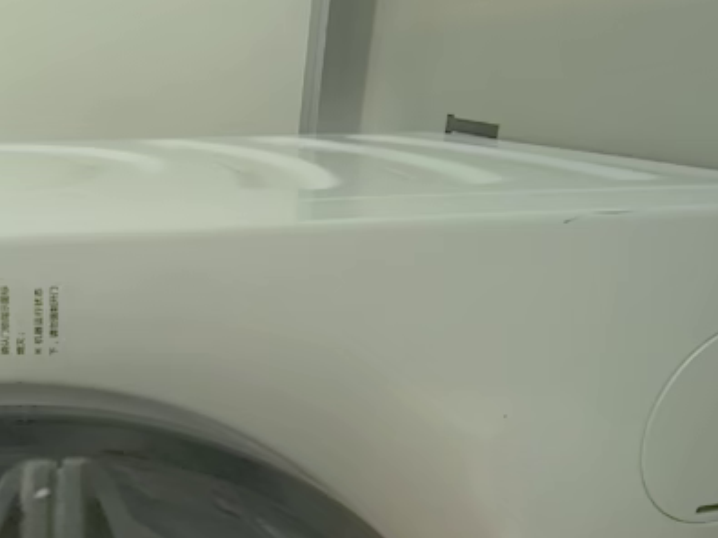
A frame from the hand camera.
Q1. What's the spatial distance between the spot at pixel (39, 115) and the spot at pixel (400, 257) (m)?
A1. Around 0.645m

Q2. What's the spatial distance between the spot at pixel (199, 84) and the spot at pixel (200, 169) (m)?
A2. Around 0.484m

Q3. What's the spatial distance between the spot at pixel (478, 226) and the spot at pixel (66, 266) (m)?
A3. Around 0.189m

Q4. is the spot at pixel (39, 115) more distant from the lens than the spot at pixel (400, 257)
Return a boolean.
A4. True

Q5. Looking at this photo, what's the depth of the spot at pixel (80, 39) (m)?
A5. Around 0.958m

Q6. Depth of the spot at pixel (66, 266) from the viewer (m)?
A6. Around 0.367m

